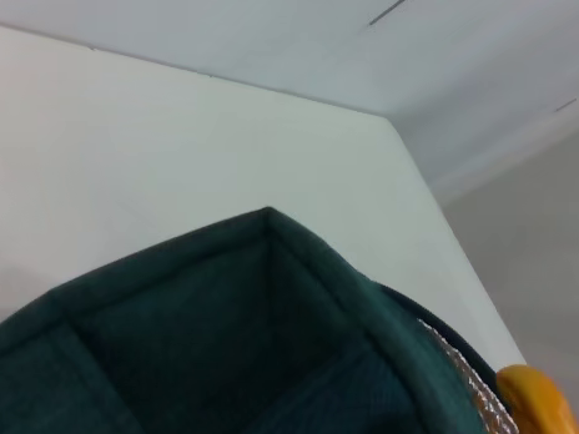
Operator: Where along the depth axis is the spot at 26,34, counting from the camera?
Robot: 0.445 m
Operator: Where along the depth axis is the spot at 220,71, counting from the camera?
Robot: 0.601 m
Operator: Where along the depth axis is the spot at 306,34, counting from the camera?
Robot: 0.602 m
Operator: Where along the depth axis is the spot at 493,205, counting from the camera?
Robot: 1.470 m
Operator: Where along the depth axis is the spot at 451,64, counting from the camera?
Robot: 0.807 m
